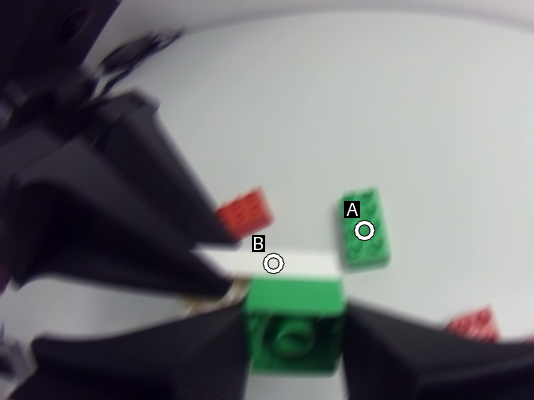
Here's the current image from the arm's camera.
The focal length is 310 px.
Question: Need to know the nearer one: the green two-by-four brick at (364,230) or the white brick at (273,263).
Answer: The white brick.

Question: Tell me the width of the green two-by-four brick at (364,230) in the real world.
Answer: 31 mm.

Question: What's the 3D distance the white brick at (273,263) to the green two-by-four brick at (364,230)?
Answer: 133 mm.

